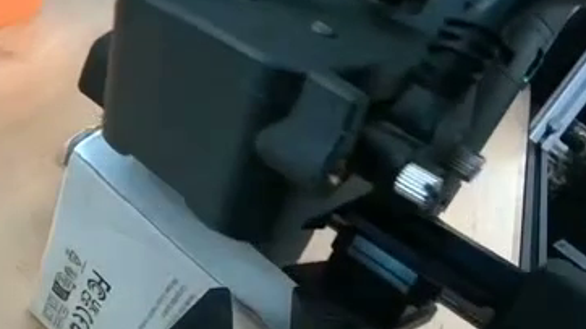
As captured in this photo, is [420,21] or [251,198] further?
[420,21]

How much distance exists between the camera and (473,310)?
0.386 feet

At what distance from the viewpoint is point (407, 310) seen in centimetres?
12.6

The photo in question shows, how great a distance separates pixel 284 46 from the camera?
0.295ft

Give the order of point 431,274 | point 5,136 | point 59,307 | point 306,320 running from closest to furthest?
point 306,320
point 431,274
point 59,307
point 5,136

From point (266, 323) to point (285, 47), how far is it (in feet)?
0.18

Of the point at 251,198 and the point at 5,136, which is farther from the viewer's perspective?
the point at 5,136

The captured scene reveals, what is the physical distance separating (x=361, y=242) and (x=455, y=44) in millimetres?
48

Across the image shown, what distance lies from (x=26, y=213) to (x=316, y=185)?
5.35 inches

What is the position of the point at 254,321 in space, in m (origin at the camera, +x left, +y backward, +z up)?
(0.008, -0.106, -0.033)

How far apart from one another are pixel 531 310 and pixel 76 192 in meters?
0.10

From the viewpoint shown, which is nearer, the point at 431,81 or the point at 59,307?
the point at 431,81

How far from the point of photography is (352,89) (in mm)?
82

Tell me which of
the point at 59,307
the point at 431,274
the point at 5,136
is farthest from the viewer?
the point at 5,136

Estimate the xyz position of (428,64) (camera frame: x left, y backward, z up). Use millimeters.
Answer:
(-25, -104, 18)

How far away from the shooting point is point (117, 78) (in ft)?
0.33

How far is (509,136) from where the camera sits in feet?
1.44

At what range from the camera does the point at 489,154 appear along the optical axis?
1.311 feet

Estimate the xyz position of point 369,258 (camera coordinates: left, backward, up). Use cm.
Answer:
(-1.8, -12.7, -2.3)

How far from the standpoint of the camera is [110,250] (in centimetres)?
12.2

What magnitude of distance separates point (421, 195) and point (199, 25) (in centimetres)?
5.3

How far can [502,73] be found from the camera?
0.13 m

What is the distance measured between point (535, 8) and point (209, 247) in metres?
0.08
